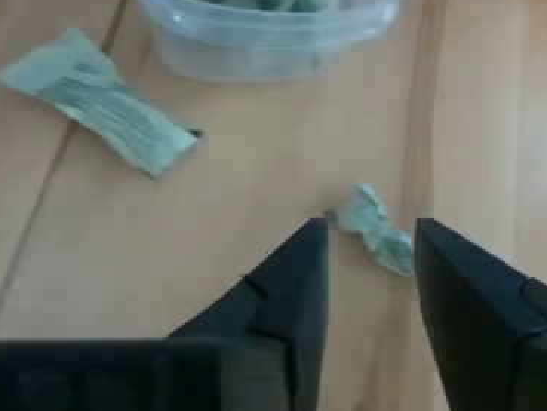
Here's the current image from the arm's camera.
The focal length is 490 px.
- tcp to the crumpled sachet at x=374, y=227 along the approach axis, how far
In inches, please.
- Around 2.2 inches to go.
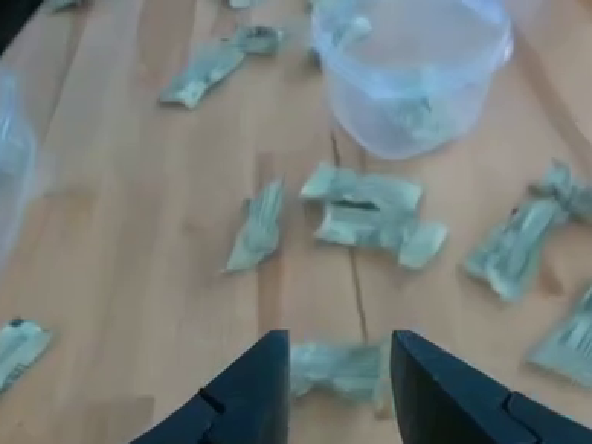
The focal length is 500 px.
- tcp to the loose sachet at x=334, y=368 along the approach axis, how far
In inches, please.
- Around 3.0 inches to go.
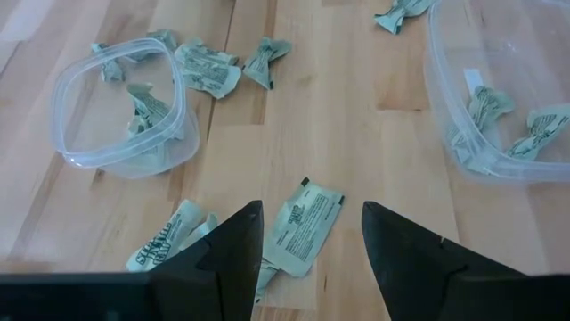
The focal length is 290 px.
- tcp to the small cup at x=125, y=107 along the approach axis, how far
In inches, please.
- Around 6.1 inches to go.
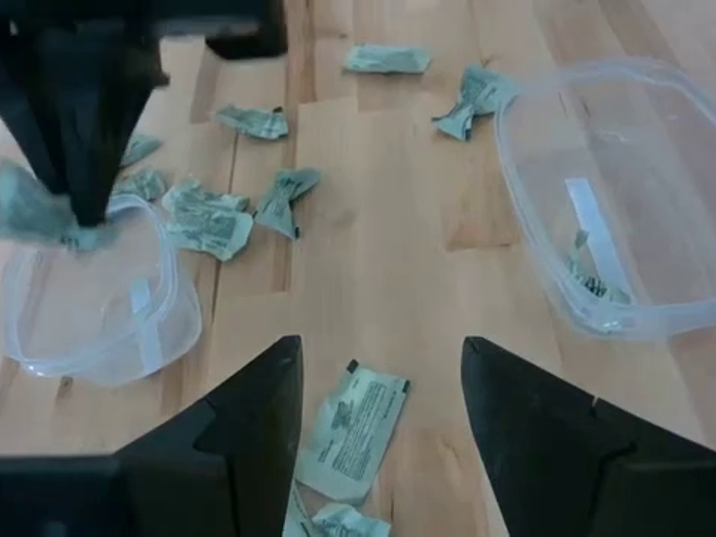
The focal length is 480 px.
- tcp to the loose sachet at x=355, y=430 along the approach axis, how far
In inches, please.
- Around 3.3 inches to go.
